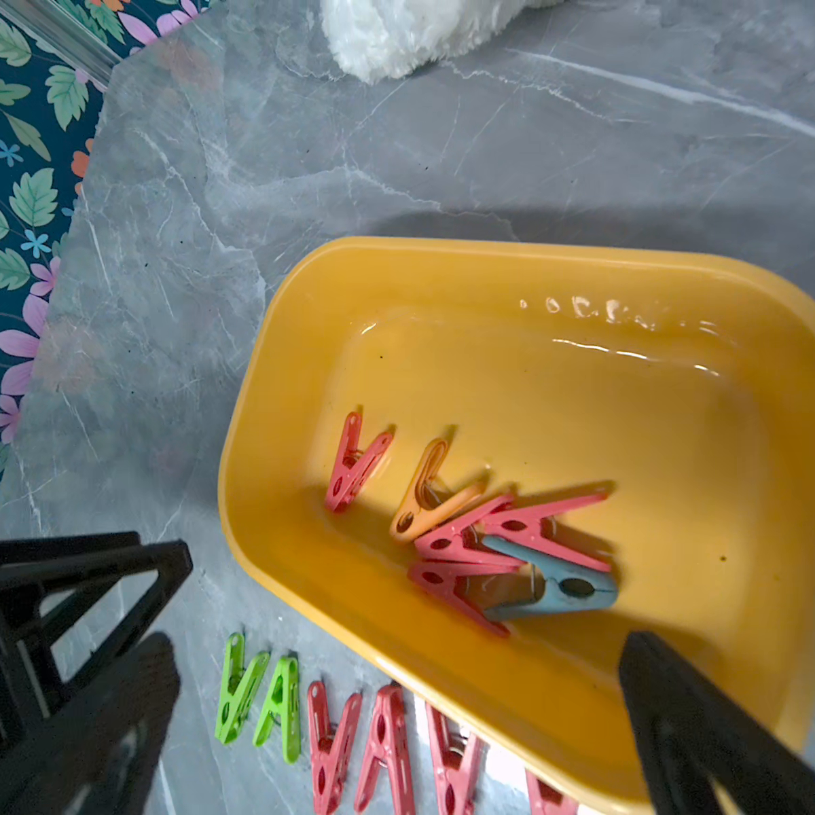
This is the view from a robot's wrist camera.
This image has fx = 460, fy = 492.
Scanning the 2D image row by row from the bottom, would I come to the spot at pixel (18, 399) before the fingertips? no
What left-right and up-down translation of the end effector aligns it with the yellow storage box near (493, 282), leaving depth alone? 4.9 cm to the right, then 3.9 cm up
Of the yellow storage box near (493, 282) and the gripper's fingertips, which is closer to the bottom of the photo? the gripper's fingertips
